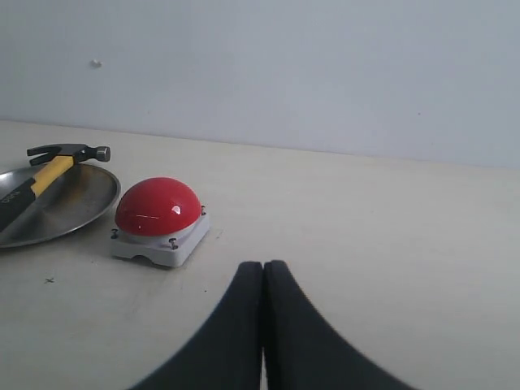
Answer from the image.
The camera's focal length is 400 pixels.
The camera depth at the plate seen at (84, 192) is 56.2 centimeters.
The breadth of the red button seen at (159, 206) is about 8.9 centimeters.
Comparing the red button seen at (159, 206) with the hammer seen at (62, 156), the nearer to the camera is the red button.
The direct distance between the plate seen at (84, 192) and the hammer seen at (62, 156) works out to 5.9 centimeters.
